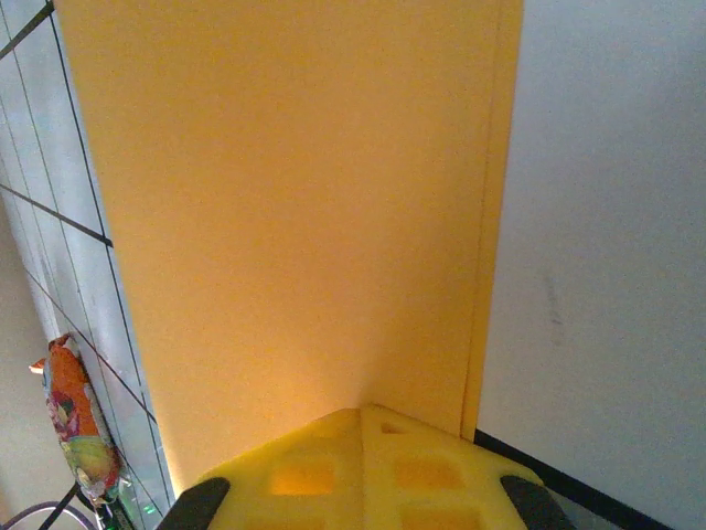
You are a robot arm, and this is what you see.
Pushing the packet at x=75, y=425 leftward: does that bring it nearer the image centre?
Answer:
no
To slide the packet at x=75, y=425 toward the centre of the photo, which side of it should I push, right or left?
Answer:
left
